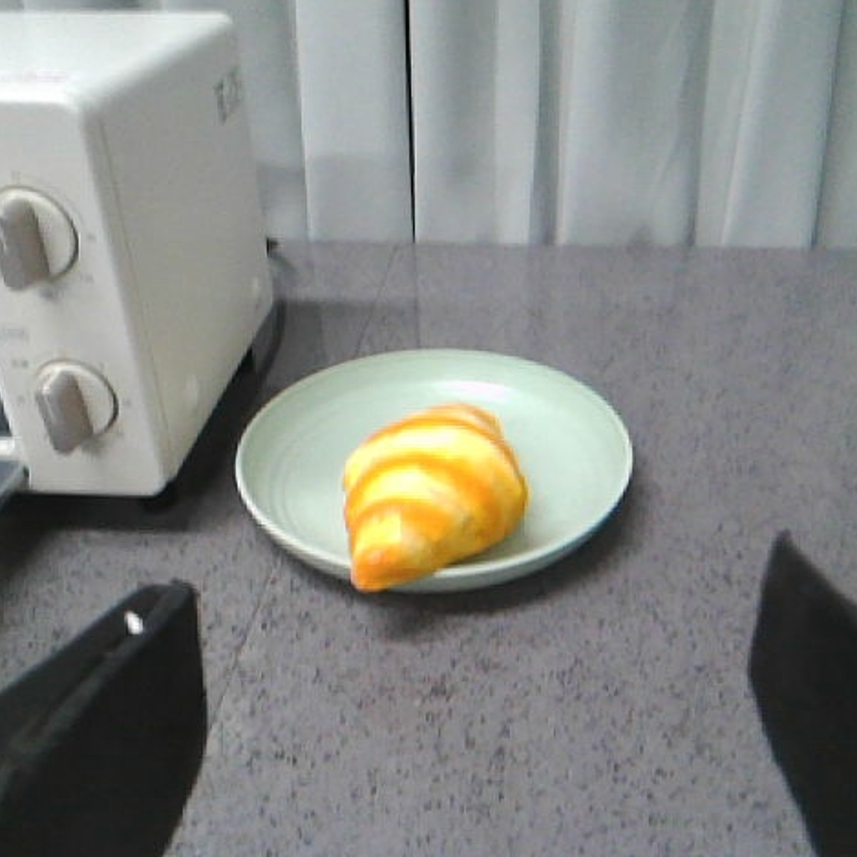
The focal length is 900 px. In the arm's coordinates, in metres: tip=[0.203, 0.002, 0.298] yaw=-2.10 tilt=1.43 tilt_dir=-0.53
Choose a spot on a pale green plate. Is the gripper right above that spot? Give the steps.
Pale green plate: pixel (580, 439)
Going straight down, the gripper lands: below the picture
Offset right in the picture ~ 0.055 m
Offset up in the picture ~ 0.324 m
Picture right, in the arm's axes = (cos(yaw), sin(yaw)) = (cos(-2.10), sin(-2.10)) = (-0.505, -0.863)
Picture up, in the arm's axes = (-sin(yaw), cos(yaw)) = (0.863, -0.505)
Move = offset right * picture right + offset up * picture up = 0.055 * (-0.505, -0.863) + 0.324 * (0.863, -0.505) = (0.252, -0.211) m
New position = tip + move = (0.203, 0.002) + (0.252, -0.211) = (0.455, -0.209) m
Distance to move = sqrt(0.252**2 + (-0.211)**2) = 0.329 m
Lined up (within 0.02 m)? 0.329 >= 0.02, so no
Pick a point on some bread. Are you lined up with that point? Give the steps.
Bread: pixel (428, 490)
Going straight down, the gripper lands: below the picture
Offset right in the picture ~ -0.021 m
Offset up in the picture ~ 0.217 m
Picture right, in the arm's axes = (cos(yaw), sin(yaw)) = (cos(-2.10), sin(-2.10)) = (-0.505, -0.863)
Picture up, in the arm's axes = (-sin(yaw), cos(yaw)) = (0.863, -0.505)
Move = offset right * picture right + offset up * picture up = -0.021 * (-0.505, -0.863) + 0.217 * (0.863, -0.505) = (0.198, -0.091) m
New position = tip + move = (0.203, 0.002) + (0.198, -0.091) = (0.401, -0.089) m
Distance to move = sqrt(0.198**2 + (-0.091)**2) = 0.218 m
Lined up (within 0.02 m)? 0.218 >= 0.02, so no
